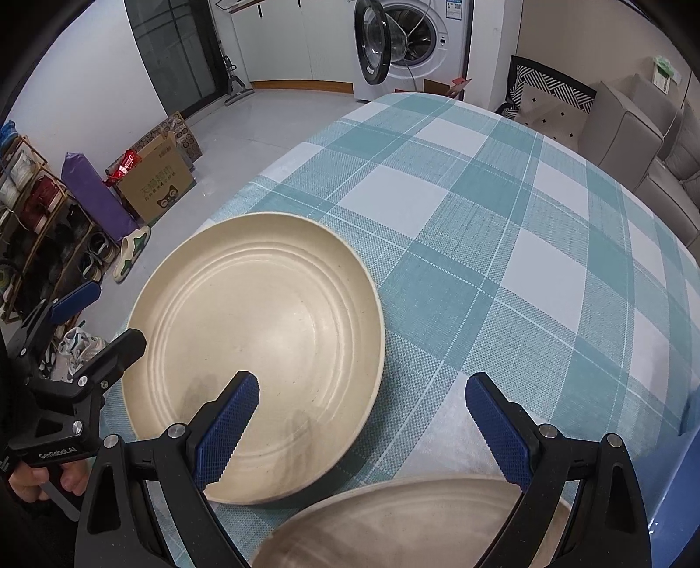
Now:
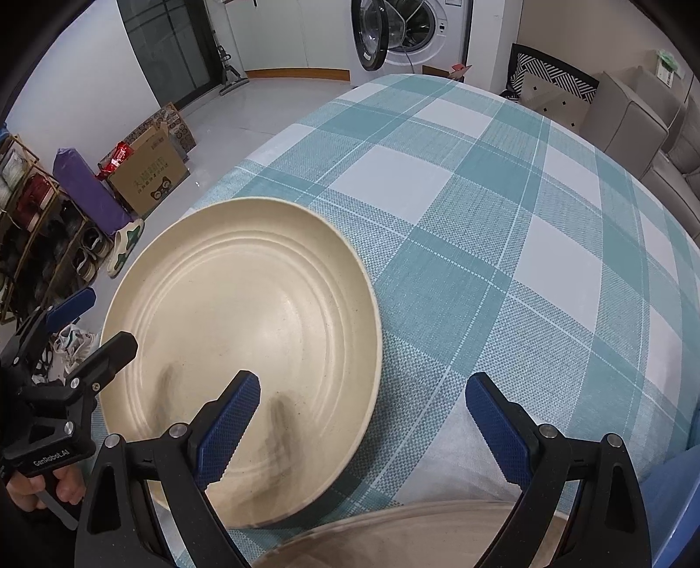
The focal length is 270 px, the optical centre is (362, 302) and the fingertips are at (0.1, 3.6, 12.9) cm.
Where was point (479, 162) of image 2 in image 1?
[473, 180]
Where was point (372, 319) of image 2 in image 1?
[376, 320]
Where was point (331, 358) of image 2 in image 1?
[340, 353]
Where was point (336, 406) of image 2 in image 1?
[344, 394]
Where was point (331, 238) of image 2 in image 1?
[341, 250]
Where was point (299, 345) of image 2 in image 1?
[311, 342]
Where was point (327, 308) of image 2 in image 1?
[338, 310]
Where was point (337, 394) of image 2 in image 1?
[345, 385]
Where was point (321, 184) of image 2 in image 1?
[330, 201]
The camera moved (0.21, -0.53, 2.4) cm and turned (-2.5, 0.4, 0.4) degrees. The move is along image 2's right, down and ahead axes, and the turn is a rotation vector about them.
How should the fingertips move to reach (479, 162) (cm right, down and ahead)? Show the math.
Same point in image 1: (473, 180)
Lens distortion: too large to triangulate
Depth by eye ≈ 20.4 cm
Right of the camera ≈ 10.6 cm
Down from the camera ≈ -12.7 cm
From the fingertips = (right, down, depth) - fingertips = (10.6, -12.7, 20.4) - (0.1, 3.6, 12.9) = (10.5, -16.3, 7.5) cm
Would the fingertips close on that exact spot? no
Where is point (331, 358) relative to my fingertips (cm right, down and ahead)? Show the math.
Same point in image 1: (340, 353)
Lens distortion: small
Without the rotation = (340, 353) rotated by (2.5, -0.4, -0.4) degrees = (339, 341)
Parallax in y = 341 - 358 = -17 px
Pixels from centre = 341 - 302 = 39 px
Depth = (focal length * move down - pixels from centre * move ahead) / parallax = (270 * (-0.53) - 39 * 2.4) / (-17) = (-143.1 - 93.6) / (-17) = -236.7 / (-17) = 13.9 cm
Right of the camera = (x - centre x) * depth / focal length = (331 - 362) * 13.9 / 270 = -1.6 cm
Down from the camera = (y - centre y) * depth / focal length = (358 - 302) * 13.9 / 270 = 2.9 cm
From the fingertips = (right, down, depth) - fingertips = (-1.6, 2.9, 13.9) - (0.1, 3.6, 12.9) = (-1.7, -0.7, 1.0) cm
Would the fingertips close on that exact spot? maybe
